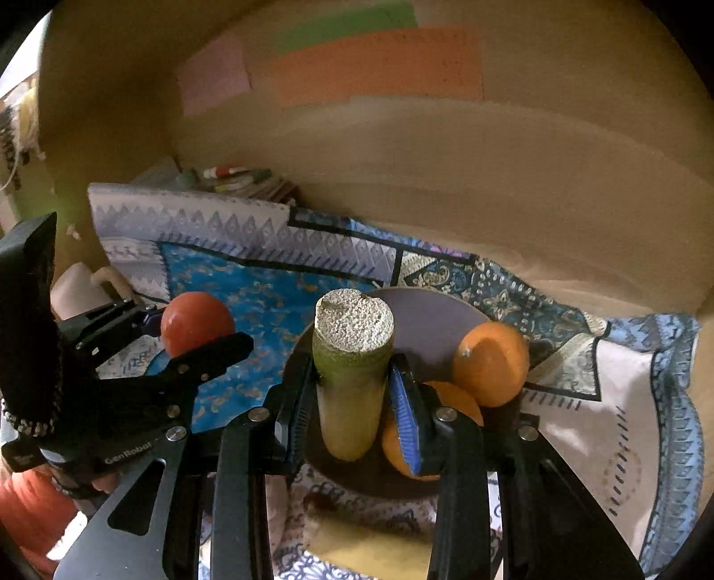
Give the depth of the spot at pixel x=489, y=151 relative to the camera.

0.183 meters

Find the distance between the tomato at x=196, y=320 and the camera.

0.138 meters

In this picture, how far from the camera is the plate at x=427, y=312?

0.257 meters

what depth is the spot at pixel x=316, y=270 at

0.296 meters

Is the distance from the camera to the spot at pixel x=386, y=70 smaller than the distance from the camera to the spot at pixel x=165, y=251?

yep

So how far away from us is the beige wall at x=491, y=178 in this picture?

0.200 meters

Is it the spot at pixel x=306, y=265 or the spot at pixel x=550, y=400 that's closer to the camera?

the spot at pixel x=550, y=400

